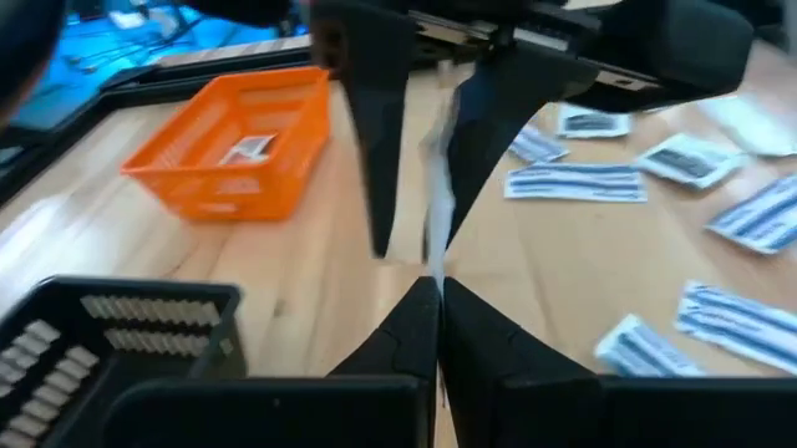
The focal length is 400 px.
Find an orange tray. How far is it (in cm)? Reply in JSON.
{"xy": [267, 103], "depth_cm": 38.3}
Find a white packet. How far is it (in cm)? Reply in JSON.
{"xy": [724, 319], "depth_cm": 19.4}
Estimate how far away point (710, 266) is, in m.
0.217
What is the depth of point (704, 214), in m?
0.246
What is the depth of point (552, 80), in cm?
13.2
